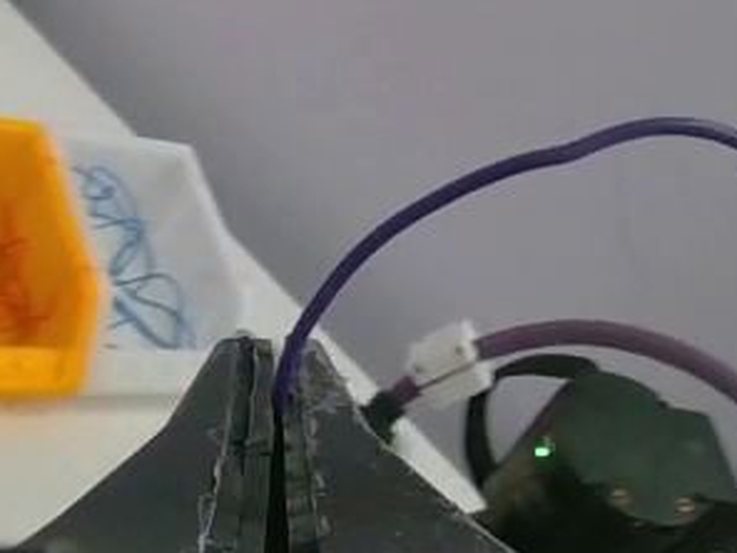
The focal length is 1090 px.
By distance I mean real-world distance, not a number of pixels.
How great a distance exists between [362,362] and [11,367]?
1.212 ft

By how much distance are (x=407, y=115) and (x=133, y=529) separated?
0.79 meters

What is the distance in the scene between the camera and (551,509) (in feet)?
1.11

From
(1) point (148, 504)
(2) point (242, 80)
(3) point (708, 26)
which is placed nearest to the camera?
(1) point (148, 504)

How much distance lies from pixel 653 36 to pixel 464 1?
140 mm

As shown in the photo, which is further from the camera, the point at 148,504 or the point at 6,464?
the point at 6,464

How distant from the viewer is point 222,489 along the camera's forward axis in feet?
0.29

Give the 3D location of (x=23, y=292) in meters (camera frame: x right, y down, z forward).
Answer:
(-0.218, 0.010, 0.670)

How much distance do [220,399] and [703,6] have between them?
2.305 ft

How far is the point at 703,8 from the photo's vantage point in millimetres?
744

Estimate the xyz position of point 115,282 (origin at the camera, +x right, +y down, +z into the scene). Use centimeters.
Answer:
(-17.9, 0.4, 75.5)

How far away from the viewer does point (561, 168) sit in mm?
817

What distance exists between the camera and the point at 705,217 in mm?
787

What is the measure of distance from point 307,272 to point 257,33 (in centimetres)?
20.7

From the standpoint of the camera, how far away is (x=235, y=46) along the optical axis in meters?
0.89

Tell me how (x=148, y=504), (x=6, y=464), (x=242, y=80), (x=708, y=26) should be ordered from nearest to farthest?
(x=148, y=504), (x=6, y=464), (x=708, y=26), (x=242, y=80)

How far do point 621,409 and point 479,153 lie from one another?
507mm

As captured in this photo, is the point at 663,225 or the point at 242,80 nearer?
the point at 663,225

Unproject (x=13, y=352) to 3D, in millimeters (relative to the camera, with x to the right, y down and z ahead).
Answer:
(-205, 44, 612)

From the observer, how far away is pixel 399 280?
902 millimetres

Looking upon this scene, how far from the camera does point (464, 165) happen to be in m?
0.85

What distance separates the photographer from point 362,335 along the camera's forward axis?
3.023ft
